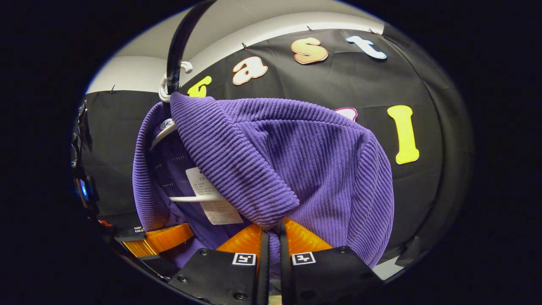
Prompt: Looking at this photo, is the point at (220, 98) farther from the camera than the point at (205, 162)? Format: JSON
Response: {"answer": true}

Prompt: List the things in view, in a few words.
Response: Purple garment, white tag, dark pole, colourful letters, black backdrop, gripper

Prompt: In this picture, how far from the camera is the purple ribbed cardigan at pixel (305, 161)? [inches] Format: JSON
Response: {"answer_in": 4.3}

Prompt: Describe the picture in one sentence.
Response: A gripper with orange fingers is at a purple ribbed garment, in front of a black backdrop with colourful letters on it.

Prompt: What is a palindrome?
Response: A palindrome is a word or phrase that reads the same forwards and backwards.

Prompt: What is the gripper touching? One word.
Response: Clothing

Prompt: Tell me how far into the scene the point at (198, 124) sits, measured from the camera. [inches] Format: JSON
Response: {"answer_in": 3.1}

